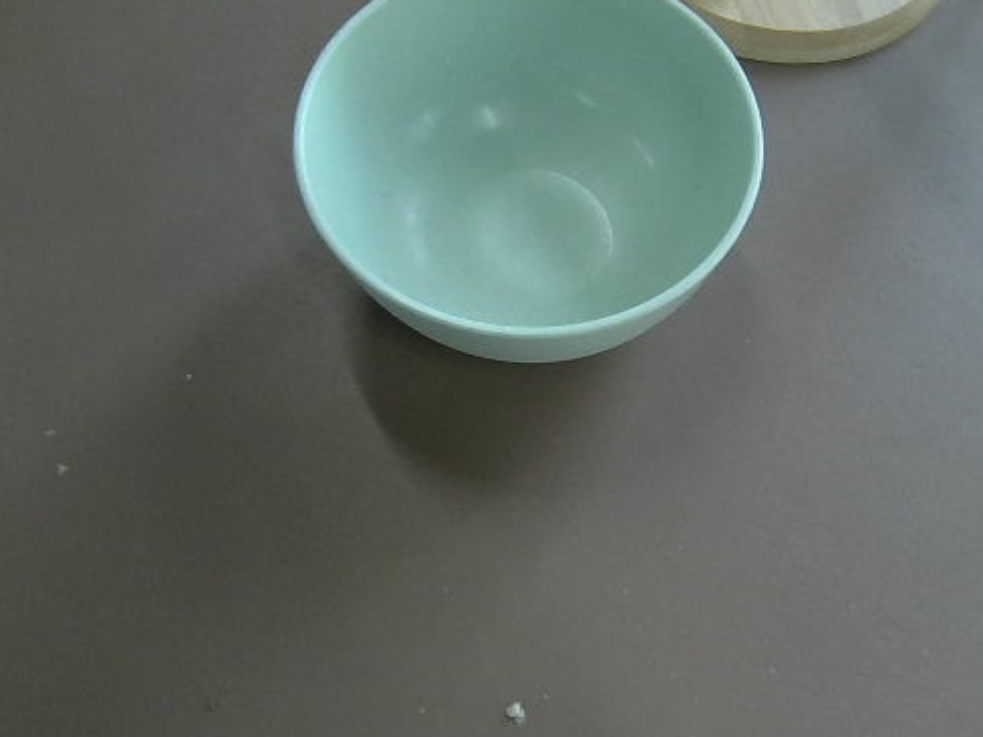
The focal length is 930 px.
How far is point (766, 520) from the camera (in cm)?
28.9
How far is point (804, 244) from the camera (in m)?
0.33
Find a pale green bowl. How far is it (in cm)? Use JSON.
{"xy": [530, 143], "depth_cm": 31.4}
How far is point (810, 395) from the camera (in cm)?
30.5
